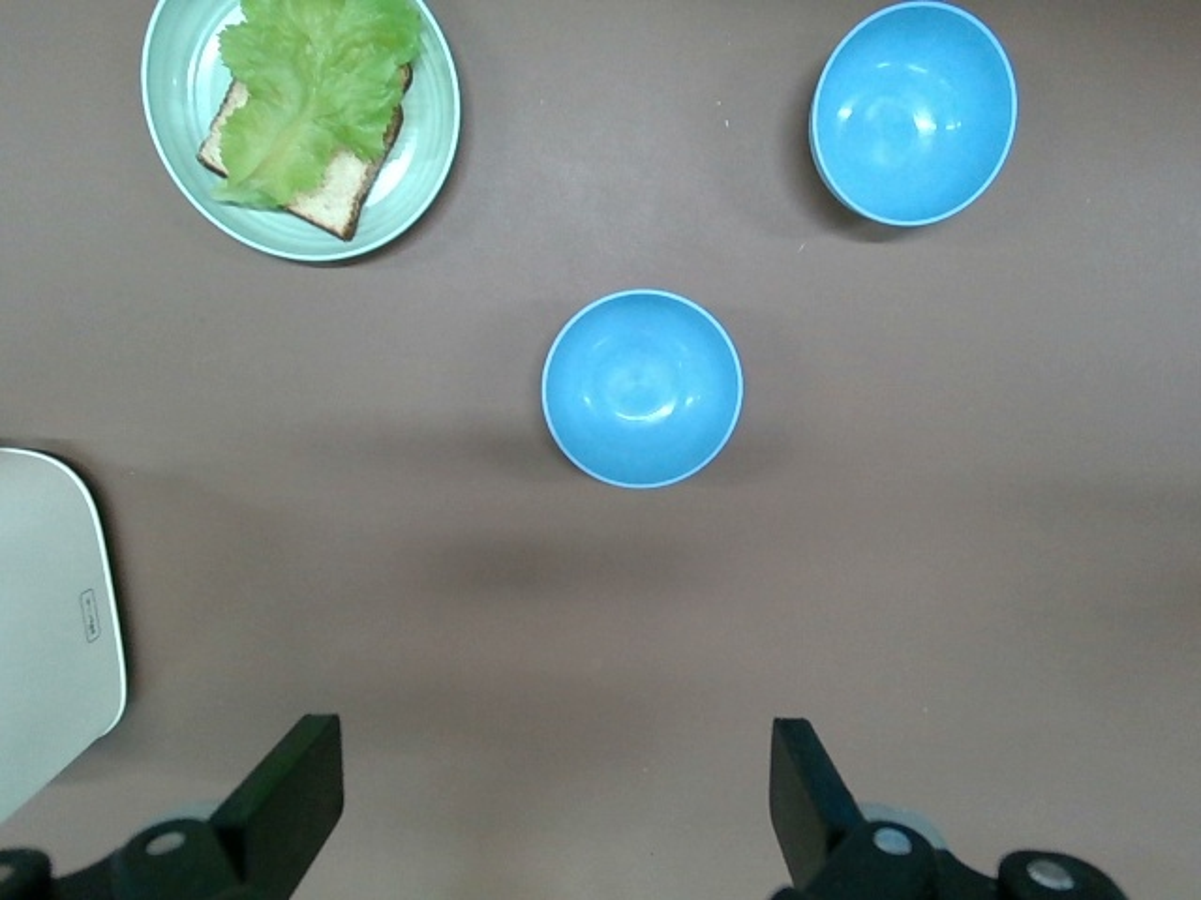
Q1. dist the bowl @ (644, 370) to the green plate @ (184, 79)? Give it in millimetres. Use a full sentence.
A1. The bowl @ (644, 370) and the green plate @ (184, 79) are 359 mm apart.

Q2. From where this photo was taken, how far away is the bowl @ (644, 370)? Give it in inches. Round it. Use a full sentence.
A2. The range from the camera to the bowl @ (644, 370) is 21 in.

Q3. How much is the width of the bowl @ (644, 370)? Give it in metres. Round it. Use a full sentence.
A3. Edge to edge, the bowl @ (644, 370) spans 0.13 m.

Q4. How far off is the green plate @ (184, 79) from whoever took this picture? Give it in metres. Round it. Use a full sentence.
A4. Looking through the camera, the green plate @ (184, 79) is about 0.47 m away.

